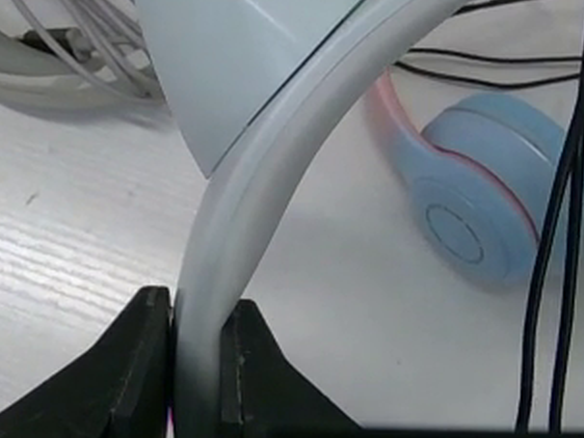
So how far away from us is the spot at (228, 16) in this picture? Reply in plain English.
0.124 meters or so.

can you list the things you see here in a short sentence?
there's a pair of headphones, some black cables, a bundle of pale cables, a big curved grey-white piece held up close, and dark gripper fingers.

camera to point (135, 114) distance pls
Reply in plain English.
The depth is 0.382 meters.

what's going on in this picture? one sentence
a gripper with dark fingers is holding a curved, pale grey object over a white surface, with headphones and cables lying around it.

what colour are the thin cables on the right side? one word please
black

